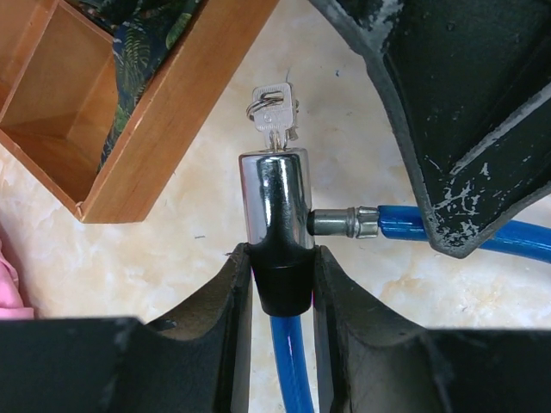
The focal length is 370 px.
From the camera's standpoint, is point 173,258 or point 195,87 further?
point 173,258

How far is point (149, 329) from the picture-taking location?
42mm

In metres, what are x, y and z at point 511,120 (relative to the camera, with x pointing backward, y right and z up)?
(-0.082, 0.054, 0.019)

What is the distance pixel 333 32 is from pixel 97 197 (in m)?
0.154

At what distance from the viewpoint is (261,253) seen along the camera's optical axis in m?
0.130

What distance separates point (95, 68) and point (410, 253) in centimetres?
22.9

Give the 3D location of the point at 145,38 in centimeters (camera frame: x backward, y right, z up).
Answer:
(-17.5, -6.1, 7.9)

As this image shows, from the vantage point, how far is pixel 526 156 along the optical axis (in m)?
0.094

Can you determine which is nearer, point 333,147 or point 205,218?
point 333,147

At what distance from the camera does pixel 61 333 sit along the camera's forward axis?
34mm

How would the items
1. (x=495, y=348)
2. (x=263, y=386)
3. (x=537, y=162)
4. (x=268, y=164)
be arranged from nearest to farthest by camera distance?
(x=495, y=348), (x=537, y=162), (x=268, y=164), (x=263, y=386)

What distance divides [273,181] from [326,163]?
0.085 m

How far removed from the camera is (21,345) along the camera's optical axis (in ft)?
0.111

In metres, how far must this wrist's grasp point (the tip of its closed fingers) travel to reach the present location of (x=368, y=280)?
0.065

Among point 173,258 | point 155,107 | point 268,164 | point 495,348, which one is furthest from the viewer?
point 173,258

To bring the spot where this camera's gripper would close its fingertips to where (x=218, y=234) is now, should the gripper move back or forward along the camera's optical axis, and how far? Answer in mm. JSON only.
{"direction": "forward", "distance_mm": 75}

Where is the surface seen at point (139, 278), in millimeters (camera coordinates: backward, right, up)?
(-244, -88, -47)

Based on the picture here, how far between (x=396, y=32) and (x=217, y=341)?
7.3 centimetres

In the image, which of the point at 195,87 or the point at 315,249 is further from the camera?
the point at 195,87

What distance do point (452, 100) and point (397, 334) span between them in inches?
2.26

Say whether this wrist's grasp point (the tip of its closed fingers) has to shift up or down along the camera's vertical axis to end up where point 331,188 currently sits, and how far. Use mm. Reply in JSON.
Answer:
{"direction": "up", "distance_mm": 29}

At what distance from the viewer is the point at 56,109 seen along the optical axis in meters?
0.245

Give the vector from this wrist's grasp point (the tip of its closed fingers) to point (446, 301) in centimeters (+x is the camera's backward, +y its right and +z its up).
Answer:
(-3.0, 8.0, -2.7)

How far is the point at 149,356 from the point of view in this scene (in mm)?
42

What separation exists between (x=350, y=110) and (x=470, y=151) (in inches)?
4.30

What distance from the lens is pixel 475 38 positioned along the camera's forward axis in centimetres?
7.8

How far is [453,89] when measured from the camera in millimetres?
87
